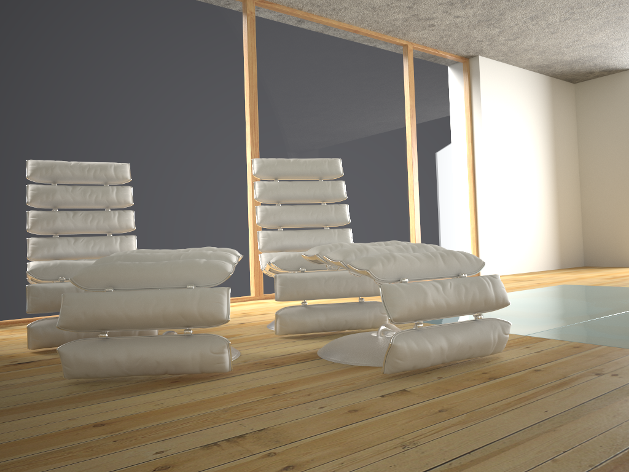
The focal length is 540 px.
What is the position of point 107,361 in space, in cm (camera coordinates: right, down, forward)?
(-67, 46, 177)

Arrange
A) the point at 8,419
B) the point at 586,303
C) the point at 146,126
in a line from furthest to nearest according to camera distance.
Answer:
the point at 146,126, the point at 586,303, the point at 8,419

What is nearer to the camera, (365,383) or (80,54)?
(365,383)

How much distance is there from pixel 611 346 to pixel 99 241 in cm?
257

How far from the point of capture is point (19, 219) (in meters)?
3.33

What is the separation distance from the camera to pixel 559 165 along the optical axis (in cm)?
698

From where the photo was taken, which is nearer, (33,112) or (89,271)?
(89,271)

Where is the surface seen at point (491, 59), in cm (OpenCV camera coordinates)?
(201, -182, 619)

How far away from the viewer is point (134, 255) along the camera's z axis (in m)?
2.10

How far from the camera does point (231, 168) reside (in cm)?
424

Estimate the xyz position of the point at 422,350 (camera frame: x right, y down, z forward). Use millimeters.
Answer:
(347, 419, 1744)

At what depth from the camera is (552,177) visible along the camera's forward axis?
6.86m

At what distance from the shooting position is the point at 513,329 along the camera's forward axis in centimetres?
258

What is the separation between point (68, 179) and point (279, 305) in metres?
1.61

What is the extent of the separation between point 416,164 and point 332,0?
71.7 inches

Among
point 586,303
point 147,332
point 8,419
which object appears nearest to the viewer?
point 8,419

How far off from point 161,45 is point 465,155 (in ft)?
11.6

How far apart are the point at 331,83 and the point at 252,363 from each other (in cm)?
341

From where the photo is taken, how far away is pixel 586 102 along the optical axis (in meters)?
7.19

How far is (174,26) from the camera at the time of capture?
4.02 meters

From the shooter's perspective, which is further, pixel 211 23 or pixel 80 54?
pixel 211 23

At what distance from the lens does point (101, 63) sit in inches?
145

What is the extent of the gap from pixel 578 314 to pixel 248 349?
1.85m
